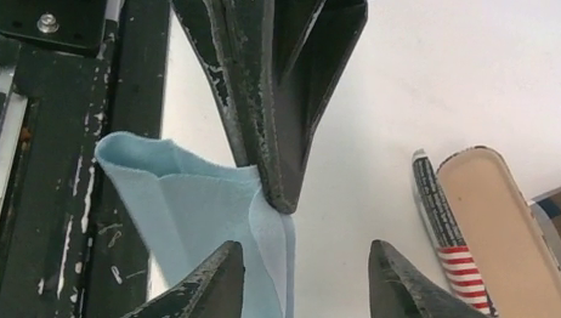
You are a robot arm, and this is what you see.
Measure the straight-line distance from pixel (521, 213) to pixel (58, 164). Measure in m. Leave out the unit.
0.339
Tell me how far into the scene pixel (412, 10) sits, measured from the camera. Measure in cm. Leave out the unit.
56.8
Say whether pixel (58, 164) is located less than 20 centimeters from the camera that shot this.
No
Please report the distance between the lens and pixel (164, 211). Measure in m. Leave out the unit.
0.156
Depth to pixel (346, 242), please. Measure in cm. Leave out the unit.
38.2
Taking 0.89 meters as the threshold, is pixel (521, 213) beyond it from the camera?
No
